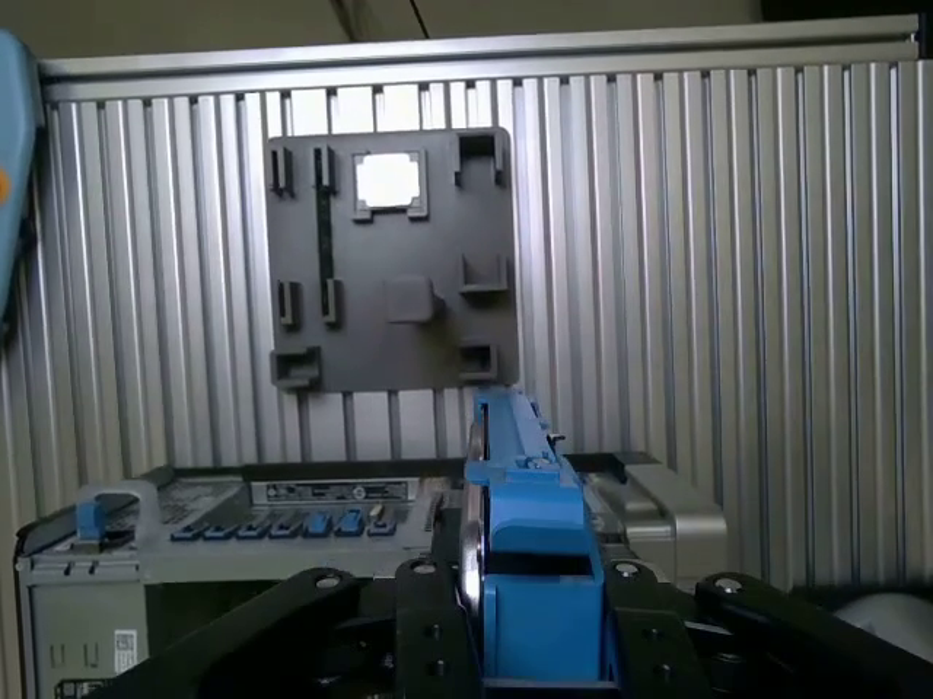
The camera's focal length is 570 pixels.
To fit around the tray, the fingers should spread 20.9cm.
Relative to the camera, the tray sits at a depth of 48.3cm.
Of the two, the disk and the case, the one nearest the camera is the disk.
